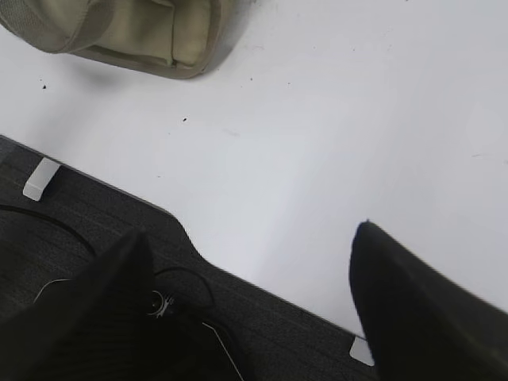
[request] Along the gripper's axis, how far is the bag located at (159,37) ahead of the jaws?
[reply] About 11.0 in
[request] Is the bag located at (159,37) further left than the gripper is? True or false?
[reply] True
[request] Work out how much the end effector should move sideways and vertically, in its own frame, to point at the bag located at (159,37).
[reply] 3.1 in left / 1.6 in up
